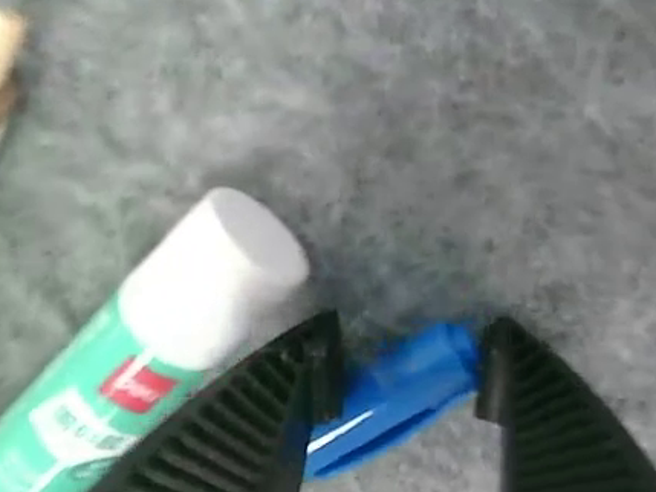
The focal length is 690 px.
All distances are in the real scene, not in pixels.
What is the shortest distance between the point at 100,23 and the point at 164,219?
1.28 inches

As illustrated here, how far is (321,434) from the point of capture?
0.117 meters

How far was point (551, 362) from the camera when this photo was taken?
4.18 inches

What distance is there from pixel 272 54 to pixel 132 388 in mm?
57

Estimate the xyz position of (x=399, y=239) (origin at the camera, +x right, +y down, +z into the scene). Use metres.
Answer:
(0.012, -0.001, 0.117)

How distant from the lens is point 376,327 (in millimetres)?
123

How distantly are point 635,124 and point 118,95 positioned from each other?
83 millimetres

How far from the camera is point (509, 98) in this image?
106 mm

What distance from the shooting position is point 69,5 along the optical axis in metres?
0.111

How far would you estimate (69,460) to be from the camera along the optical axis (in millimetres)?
119

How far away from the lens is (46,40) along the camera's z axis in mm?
114

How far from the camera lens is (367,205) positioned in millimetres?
115

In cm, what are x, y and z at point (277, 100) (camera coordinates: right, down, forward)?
(-0.8, -2.3, 11.1)

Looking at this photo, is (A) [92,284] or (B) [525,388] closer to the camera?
(B) [525,388]

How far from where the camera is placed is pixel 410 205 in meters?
0.114

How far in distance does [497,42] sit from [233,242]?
5.1cm

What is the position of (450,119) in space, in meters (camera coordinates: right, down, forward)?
(0.020, -0.020, 0.108)

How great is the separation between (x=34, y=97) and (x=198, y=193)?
3.0 centimetres

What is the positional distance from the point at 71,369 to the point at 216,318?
0.026m
